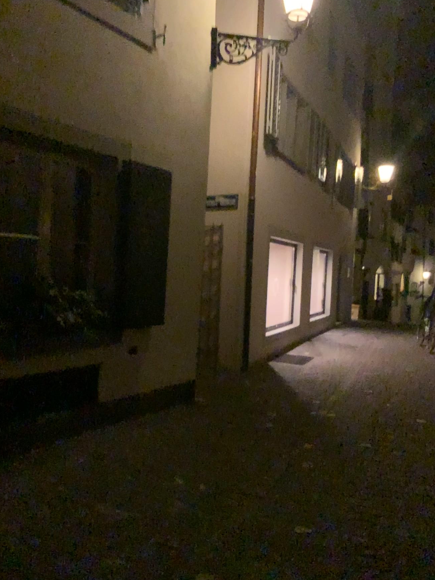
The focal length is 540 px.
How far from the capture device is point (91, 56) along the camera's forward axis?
442 centimetres

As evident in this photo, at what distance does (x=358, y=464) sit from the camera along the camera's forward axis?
4.31 m

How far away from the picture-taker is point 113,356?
4910 millimetres

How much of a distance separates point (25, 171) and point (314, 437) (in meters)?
3.33

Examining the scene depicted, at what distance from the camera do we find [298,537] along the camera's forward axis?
3207 mm

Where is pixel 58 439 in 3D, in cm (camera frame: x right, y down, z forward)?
(-128, 120, 434)

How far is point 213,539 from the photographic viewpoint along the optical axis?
3141mm

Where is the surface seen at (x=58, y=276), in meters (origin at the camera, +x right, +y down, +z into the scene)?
(-1.25, -0.11, 4.21)

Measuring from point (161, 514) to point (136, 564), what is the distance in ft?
1.75

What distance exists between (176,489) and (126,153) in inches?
115

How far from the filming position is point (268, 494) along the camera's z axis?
3.75 metres

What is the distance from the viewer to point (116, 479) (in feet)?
12.3

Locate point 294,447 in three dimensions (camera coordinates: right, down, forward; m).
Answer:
(0.65, 1.34, 4.63)

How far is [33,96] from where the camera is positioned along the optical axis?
3.98 metres

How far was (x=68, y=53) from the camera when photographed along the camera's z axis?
4217 mm

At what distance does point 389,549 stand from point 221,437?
1915mm
